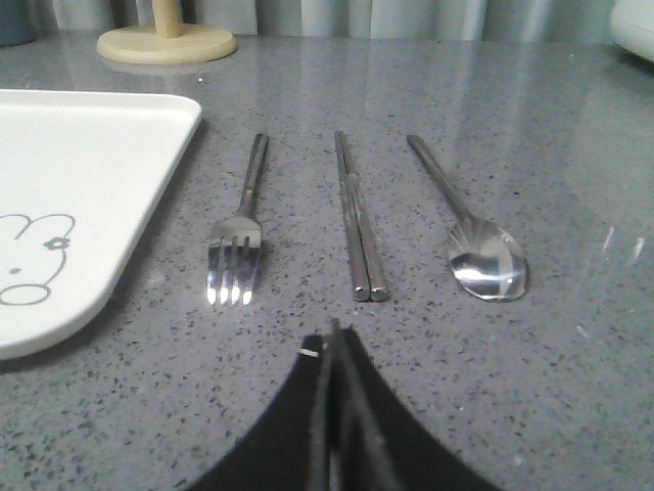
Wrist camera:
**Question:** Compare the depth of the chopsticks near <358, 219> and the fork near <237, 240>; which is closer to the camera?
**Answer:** fork

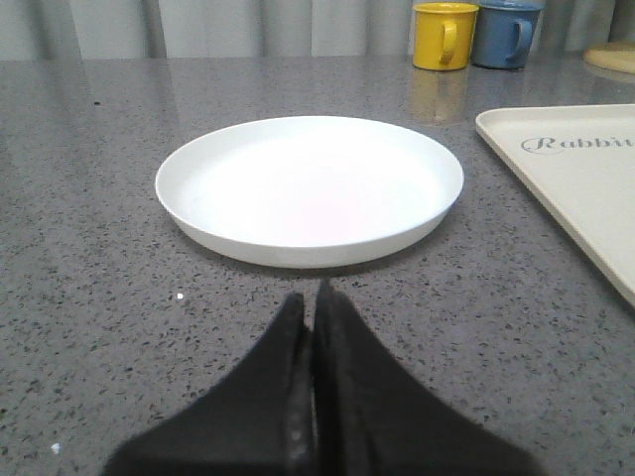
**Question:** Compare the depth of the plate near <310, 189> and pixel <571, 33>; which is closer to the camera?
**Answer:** plate near <310, 189>

